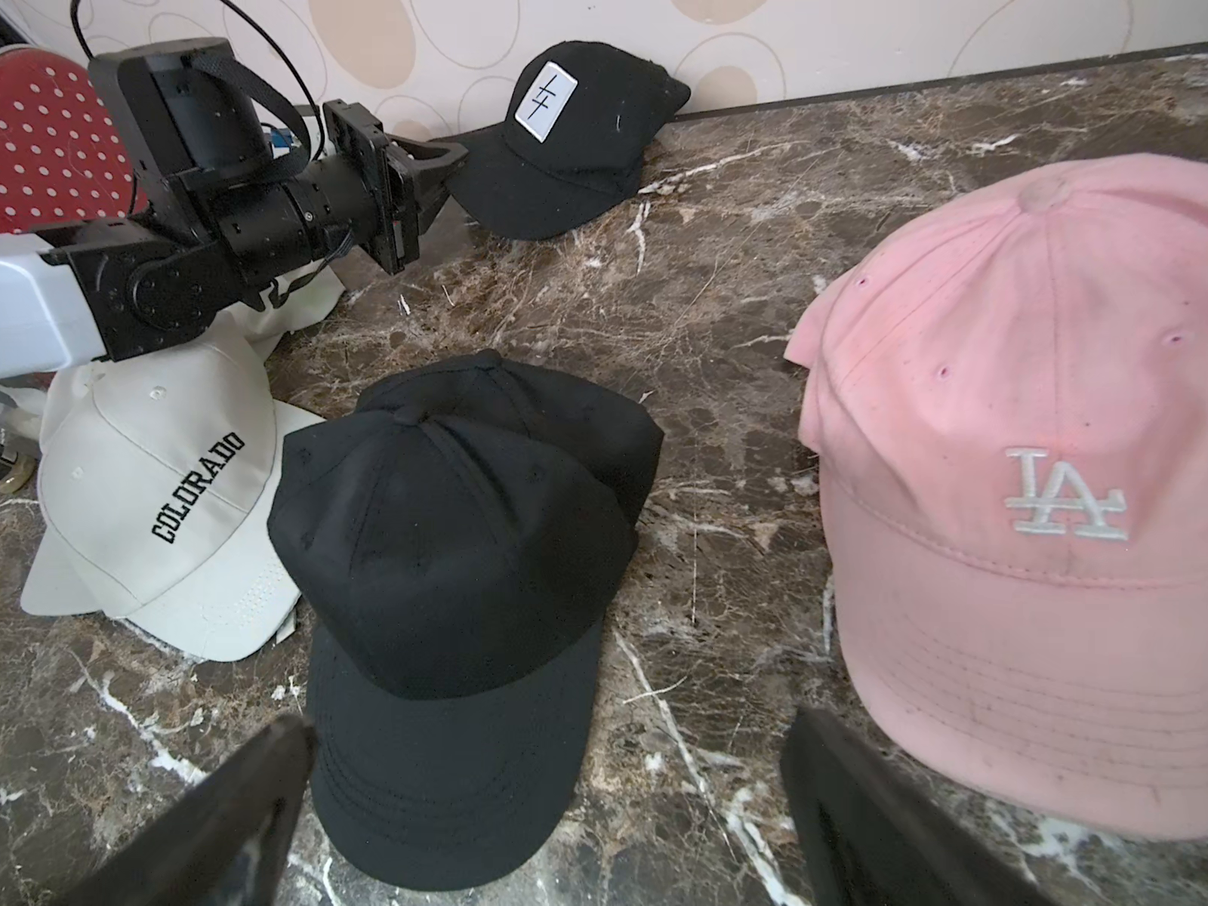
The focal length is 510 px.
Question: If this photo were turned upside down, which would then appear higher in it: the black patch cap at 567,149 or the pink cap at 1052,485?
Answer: the pink cap

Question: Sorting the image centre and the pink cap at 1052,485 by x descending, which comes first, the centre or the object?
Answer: the object

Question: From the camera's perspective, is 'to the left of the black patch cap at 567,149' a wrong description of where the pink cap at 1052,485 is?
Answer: yes

